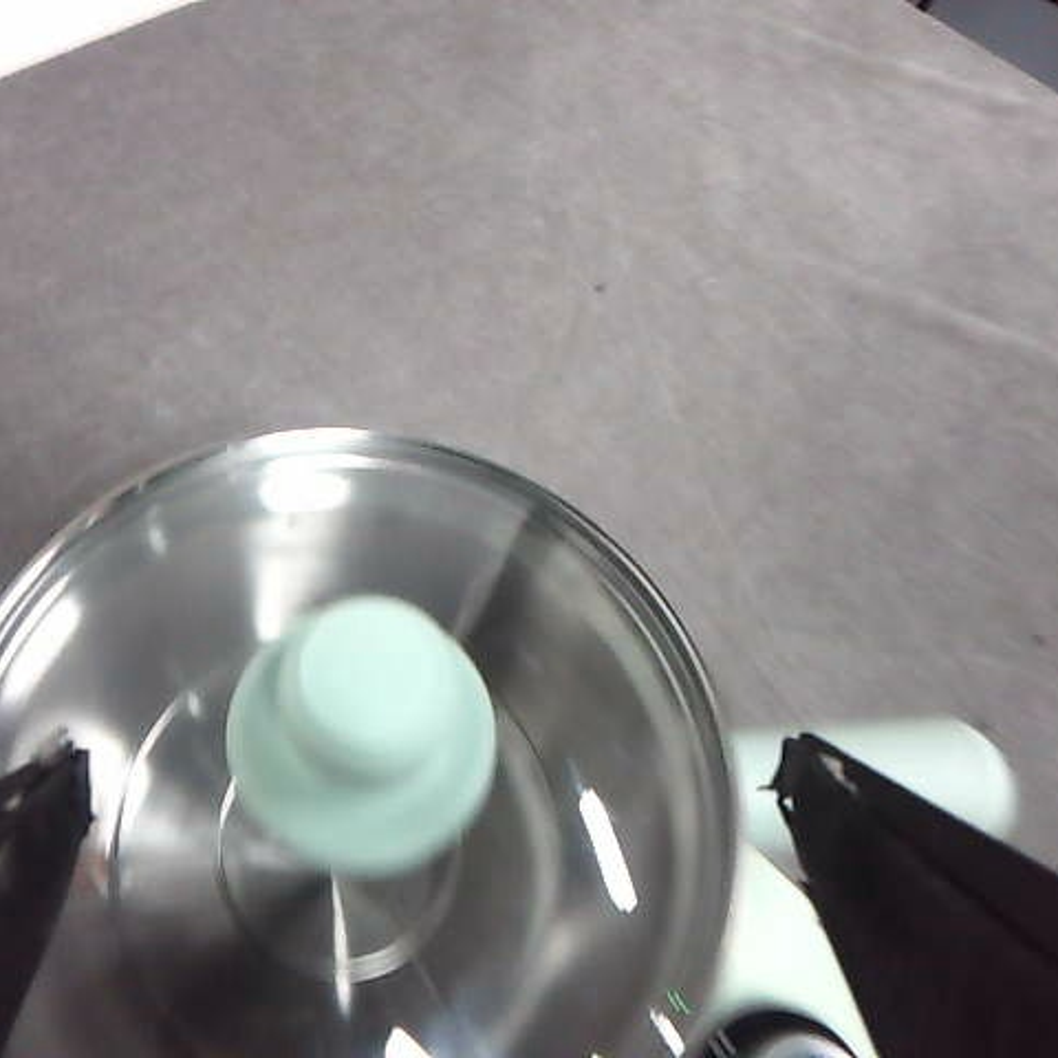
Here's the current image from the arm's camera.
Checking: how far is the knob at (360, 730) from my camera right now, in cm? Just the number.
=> 16.5
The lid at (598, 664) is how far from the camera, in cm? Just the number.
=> 23.0
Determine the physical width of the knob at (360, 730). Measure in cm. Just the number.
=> 4.7
